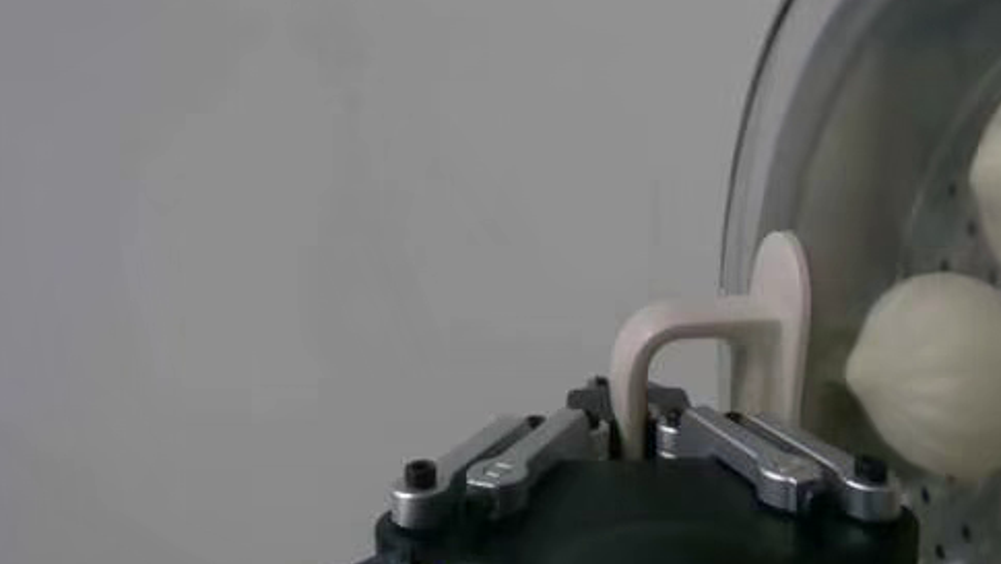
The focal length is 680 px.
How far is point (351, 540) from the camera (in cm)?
49.7
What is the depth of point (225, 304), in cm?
48.4
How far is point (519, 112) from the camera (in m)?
0.497
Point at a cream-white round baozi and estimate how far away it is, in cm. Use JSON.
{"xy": [942, 381], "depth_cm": 24.3}
